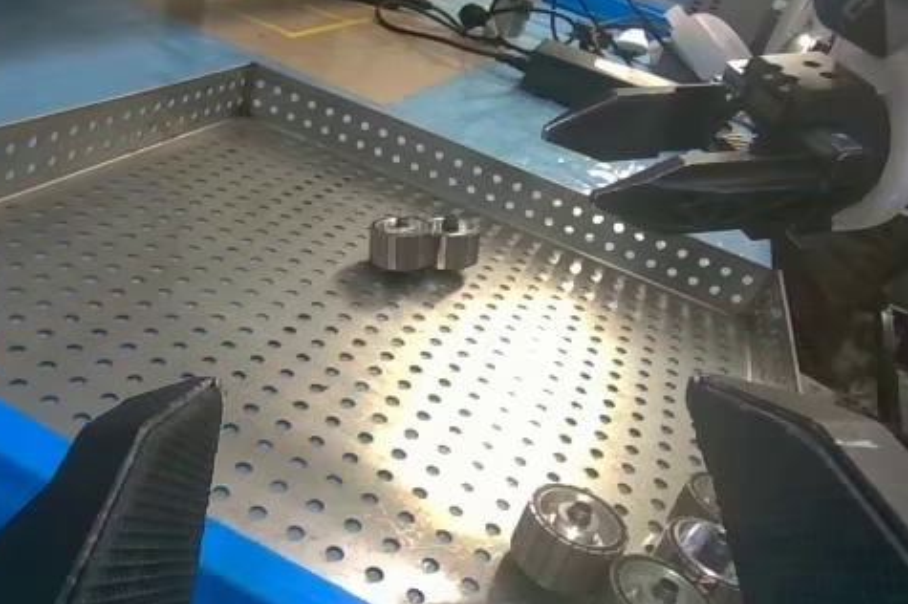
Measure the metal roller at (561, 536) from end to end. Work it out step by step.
True size ~ 3.1 cm
Edge pixels: (524, 511), (606, 566)
Apparent size = sqrt((606 - 524)**2 + (566 - 511)**2) = 99 px
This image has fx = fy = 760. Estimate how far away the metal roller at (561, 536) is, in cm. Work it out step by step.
Depth = focal length * true size / apparent size = 760 * 3.1 / 99 = 23.8 cm
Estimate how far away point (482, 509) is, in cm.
28.3
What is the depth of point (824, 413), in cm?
8.0
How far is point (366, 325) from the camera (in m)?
0.365
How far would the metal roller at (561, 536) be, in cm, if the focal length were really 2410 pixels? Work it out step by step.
Depth = focal length * true size / apparent size = 2410 * 3.1 / 99 = 75.5 cm
